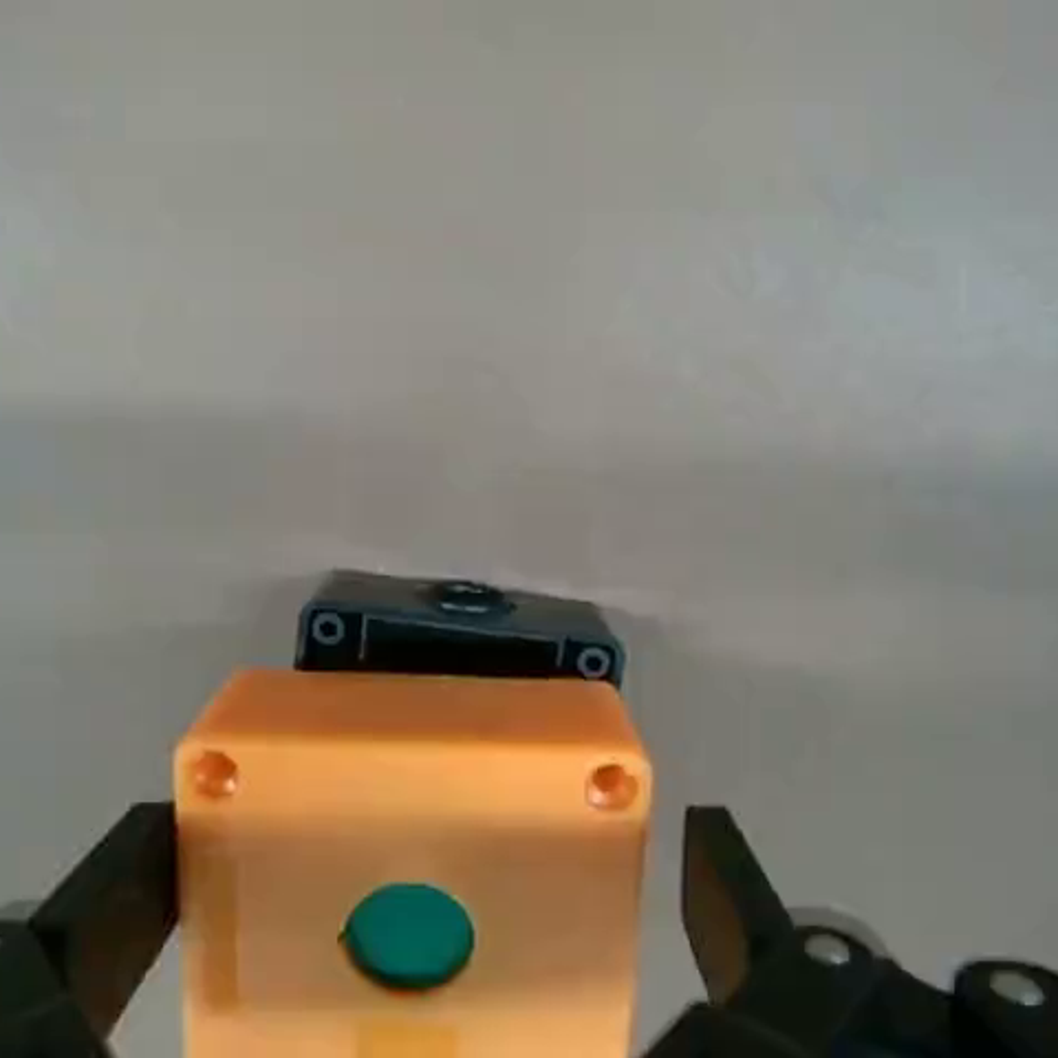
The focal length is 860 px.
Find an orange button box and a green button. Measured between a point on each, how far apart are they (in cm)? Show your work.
Orange button box: at (415, 869), depth: about 13.4 cm
Green button: at (411, 937), depth: about 13.5 cm
Difference across the image: about 1.1 cm
Depth difference = 13.5 - 13.4 = 0.1 cm
Straight-line distance = sqrt(difference across the image^2 + depth difference^2) = sqrt(1.1^2 + 0.1^2) = 1.1 cm
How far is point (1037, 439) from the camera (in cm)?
21.0
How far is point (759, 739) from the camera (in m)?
0.22
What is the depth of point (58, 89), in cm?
19.2
